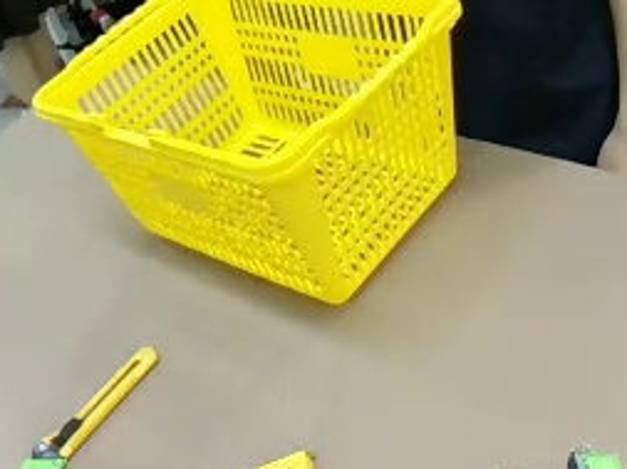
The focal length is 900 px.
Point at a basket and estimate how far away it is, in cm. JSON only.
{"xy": [263, 115], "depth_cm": 99.7}
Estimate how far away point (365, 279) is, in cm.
78.1
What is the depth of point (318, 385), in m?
0.706
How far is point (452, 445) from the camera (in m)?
0.623
